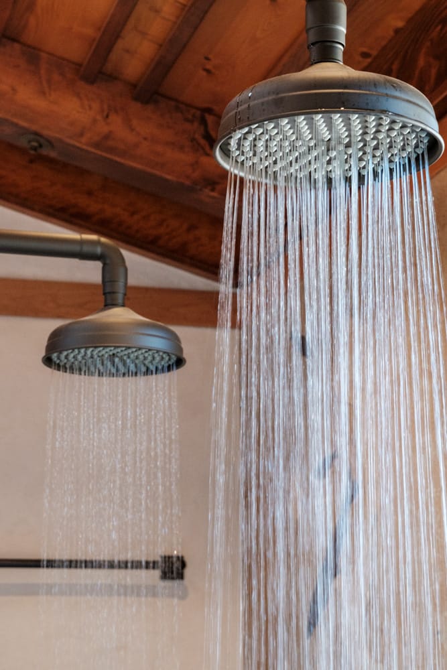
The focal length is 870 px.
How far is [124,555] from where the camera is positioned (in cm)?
371

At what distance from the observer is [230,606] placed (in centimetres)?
372

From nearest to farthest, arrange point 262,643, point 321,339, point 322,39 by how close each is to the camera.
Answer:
point 322,39
point 321,339
point 262,643

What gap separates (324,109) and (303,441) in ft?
8.47

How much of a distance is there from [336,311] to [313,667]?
1.33 m

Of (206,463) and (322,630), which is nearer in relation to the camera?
(322,630)

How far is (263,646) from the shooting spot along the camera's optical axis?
139 inches

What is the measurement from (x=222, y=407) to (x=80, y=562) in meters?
0.90

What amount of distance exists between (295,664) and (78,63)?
227 centimetres

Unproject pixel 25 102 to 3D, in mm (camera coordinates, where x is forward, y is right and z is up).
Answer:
(2732, -622, 728)

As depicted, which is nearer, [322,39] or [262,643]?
[322,39]

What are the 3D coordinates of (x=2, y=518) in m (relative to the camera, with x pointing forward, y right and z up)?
(3.67, -0.93, -0.77)

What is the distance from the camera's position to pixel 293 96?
966mm

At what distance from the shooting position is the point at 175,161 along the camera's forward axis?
286 centimetres

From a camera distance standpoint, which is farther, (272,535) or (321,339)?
(272,535)

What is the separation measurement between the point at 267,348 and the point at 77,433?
0.90m

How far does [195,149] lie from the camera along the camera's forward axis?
2.88 meters

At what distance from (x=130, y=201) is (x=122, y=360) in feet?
5.78

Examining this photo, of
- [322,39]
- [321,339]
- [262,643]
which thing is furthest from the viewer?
[262,643]

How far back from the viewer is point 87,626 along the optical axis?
3623 millimetres

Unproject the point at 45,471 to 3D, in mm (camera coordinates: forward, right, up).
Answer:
(3754, -765, -587)

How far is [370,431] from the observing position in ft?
9.11

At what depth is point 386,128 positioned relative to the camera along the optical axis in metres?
1.04
